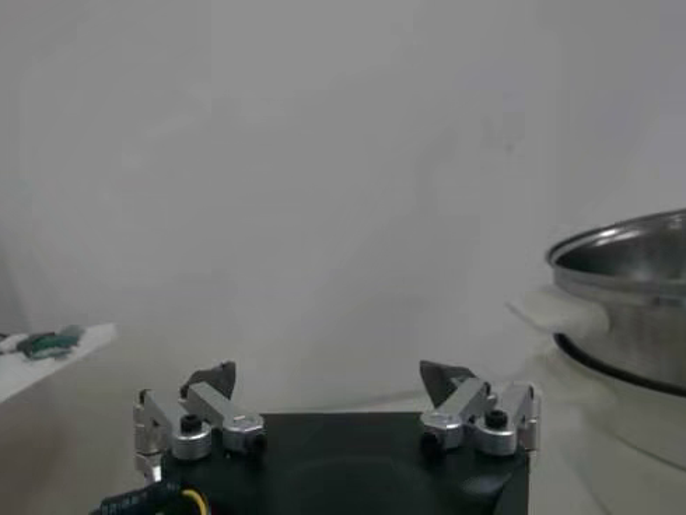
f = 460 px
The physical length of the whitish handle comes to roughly 0.07m.
